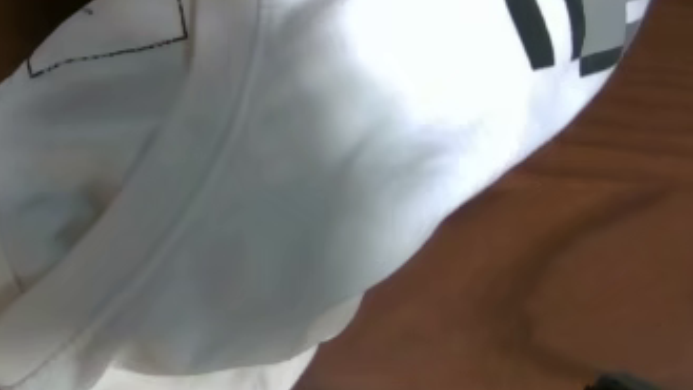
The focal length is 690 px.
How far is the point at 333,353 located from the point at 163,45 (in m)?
0.103

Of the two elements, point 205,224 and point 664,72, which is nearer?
point 205,224

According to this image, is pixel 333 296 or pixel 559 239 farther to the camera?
pixel 559 239

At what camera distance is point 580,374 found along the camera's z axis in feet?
0.807

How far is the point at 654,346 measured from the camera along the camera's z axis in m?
0.262

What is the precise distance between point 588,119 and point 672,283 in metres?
0.069

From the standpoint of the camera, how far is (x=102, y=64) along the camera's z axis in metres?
0.159

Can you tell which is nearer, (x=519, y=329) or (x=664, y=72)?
(x=519, y=329)

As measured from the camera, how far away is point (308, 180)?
0.521 ft

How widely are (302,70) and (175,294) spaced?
6.0 centimetres

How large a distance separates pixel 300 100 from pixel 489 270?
4.15 inches

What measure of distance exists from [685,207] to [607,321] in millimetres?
61

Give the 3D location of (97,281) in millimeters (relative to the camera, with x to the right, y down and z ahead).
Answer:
(-53, 19, 142)

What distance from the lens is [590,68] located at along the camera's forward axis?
204 millimetres

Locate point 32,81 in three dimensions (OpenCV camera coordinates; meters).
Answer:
(-0.075, -0.027, 0.155)

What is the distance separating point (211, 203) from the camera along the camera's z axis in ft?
0.490

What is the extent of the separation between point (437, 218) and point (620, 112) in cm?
13.4

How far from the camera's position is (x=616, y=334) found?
255 mm

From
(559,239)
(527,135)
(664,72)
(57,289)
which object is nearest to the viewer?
(57,289)

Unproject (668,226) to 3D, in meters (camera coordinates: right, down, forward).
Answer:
(0.120, 0.012, 0.274)

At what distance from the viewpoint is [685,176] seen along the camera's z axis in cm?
28.2

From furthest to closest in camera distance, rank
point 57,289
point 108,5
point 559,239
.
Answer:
1. point 559,239
2. point 108,5
3. point 57,289

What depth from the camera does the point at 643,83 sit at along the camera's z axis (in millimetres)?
280
